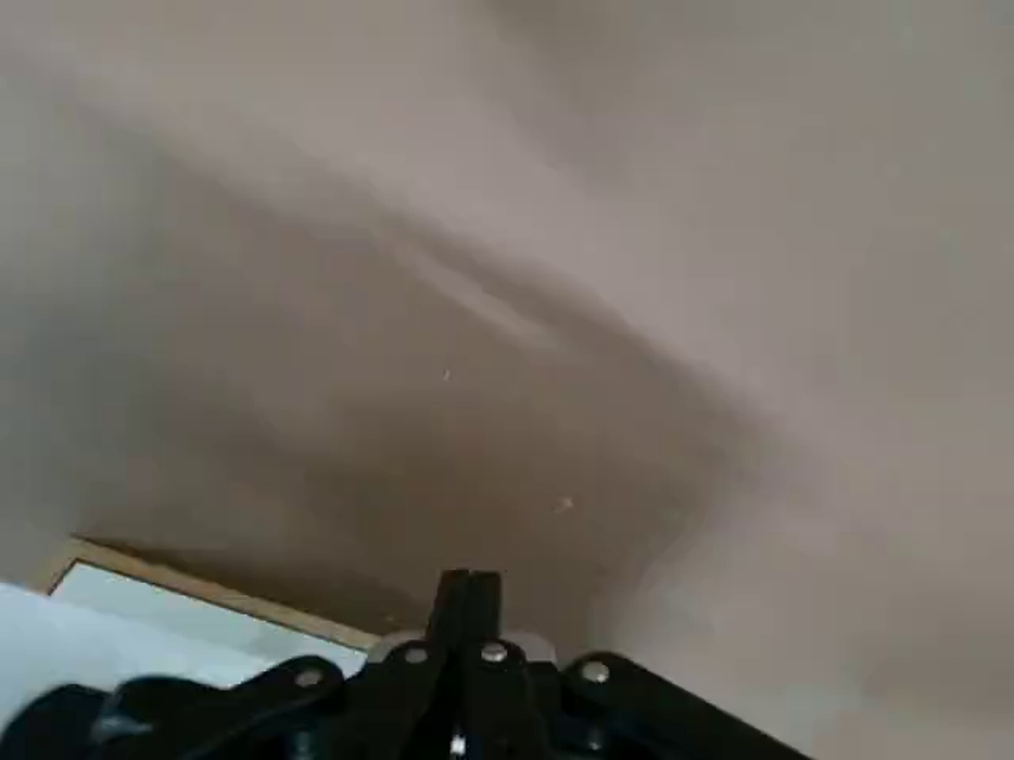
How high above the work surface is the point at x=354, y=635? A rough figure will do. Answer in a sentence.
Relative to the work surface, the height of the point at x=354, y=635 is 0 millimetres.
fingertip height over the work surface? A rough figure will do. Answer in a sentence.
To bring its tips level with the work surface, the hand must descend 131 millimetres.
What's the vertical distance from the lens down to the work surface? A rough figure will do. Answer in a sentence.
The lens's height over the work surface is 234 millimetres.
